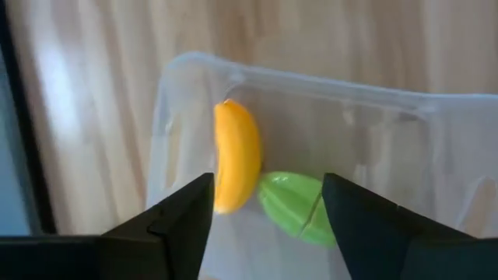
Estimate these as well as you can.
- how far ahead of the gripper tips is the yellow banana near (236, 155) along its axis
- Something like 8.2 cm.
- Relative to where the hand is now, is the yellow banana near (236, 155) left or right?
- For the yellow banana near (236, 155), it's left.
